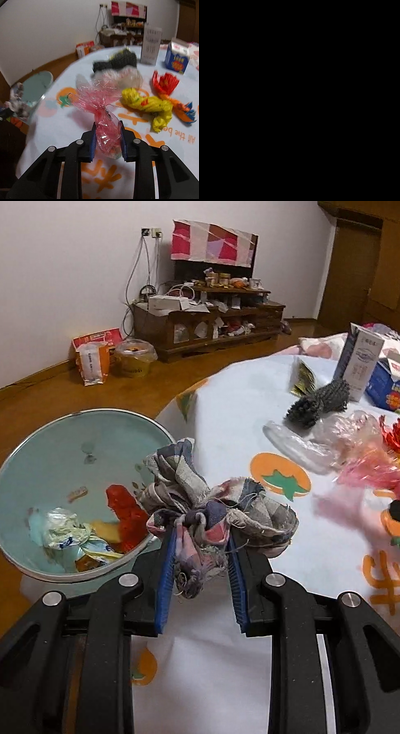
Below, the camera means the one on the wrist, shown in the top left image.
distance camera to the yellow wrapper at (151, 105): 0.14m
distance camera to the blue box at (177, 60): 0.20m
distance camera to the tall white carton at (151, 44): 0.22m
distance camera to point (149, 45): 0.22m
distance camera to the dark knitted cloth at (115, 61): 0.23m
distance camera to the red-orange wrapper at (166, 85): 0.17m
